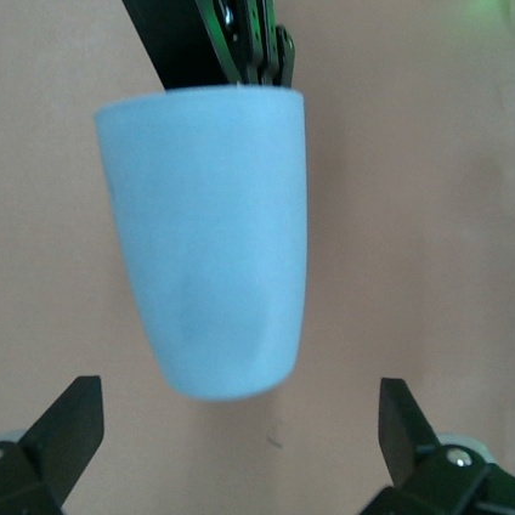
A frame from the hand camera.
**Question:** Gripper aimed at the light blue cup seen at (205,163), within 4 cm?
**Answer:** no

